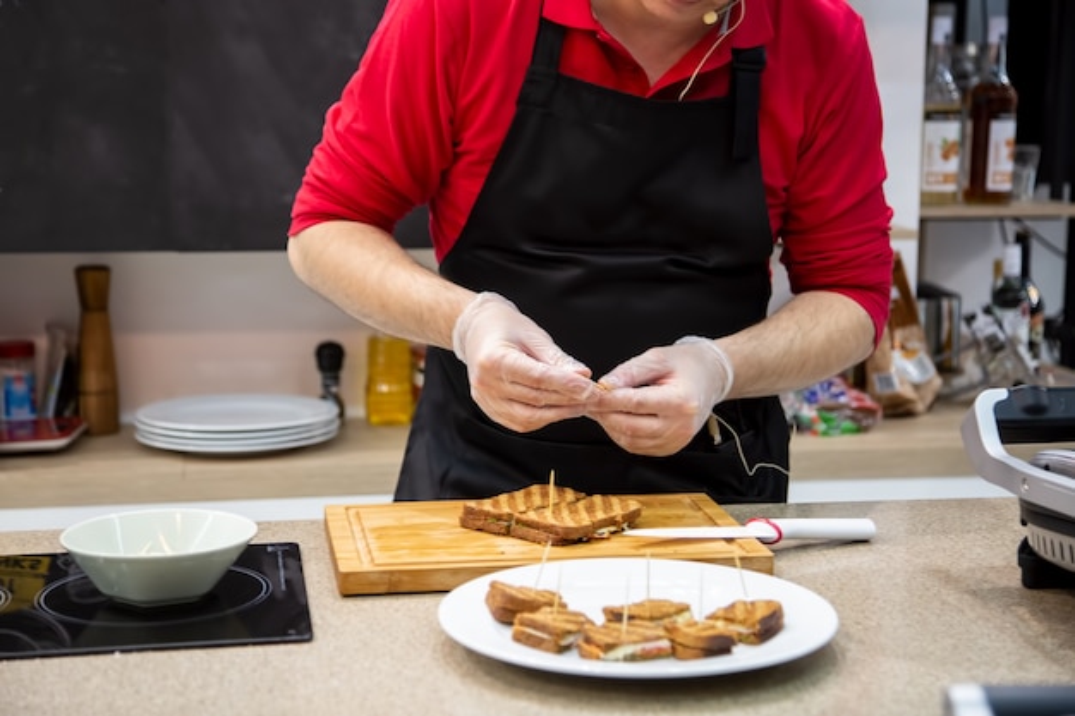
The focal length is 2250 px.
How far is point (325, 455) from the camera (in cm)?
320.4
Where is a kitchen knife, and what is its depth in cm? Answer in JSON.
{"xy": [771, 529], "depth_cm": 209.9}
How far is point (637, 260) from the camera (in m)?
2.352
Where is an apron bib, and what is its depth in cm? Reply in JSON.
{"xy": [612, 280], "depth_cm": 235.2}
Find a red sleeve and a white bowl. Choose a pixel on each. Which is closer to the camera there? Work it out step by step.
Red sleeve: pixel (842, 181), depth: about 240.2 cm
White bowl: pixel (158, 553), depth: about 191.7 cm
Depths: 191.7 < 240.2
Closer: white bowl
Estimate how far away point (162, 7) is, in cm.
315.9
